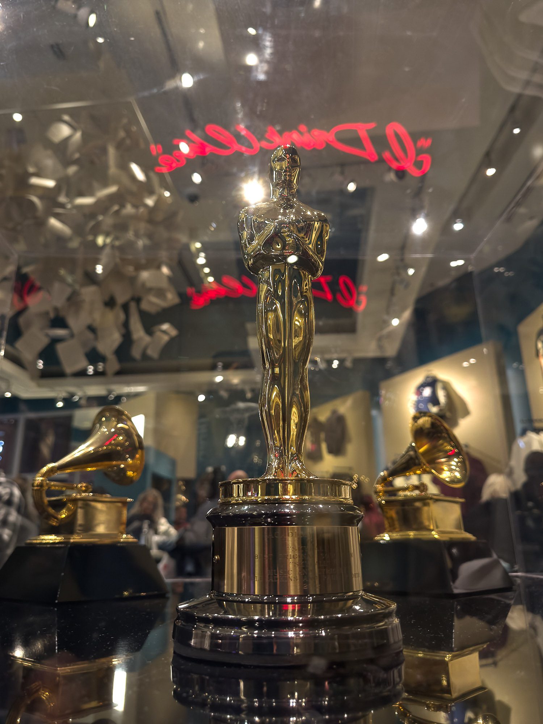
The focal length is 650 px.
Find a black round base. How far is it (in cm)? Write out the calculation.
Location: (290, 631)
Endpoints: (175, 629), (401, 635)
Span in pixels = √((401 - 175)² + (635 - 629)²) = 226 px
True span ≈ 12.7 cm
Depth = focal length × true span / span in pixels = 650 × 12.7 / 226 = 36.5 cm
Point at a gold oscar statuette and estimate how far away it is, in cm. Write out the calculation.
Location: (286, 506)
Endpoints: (278, 150), (291, 662)
Span in pixels = √((291 - 278)² + (662 - 150)²) = 512 px
True span ≈ 31.1 cm
Depth = focal length × true span / span in pixels = 650 × 31.1 / 512 = 39.5 cm
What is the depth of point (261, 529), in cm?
38.5
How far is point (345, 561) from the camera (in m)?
0.395
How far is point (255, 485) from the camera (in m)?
0.404
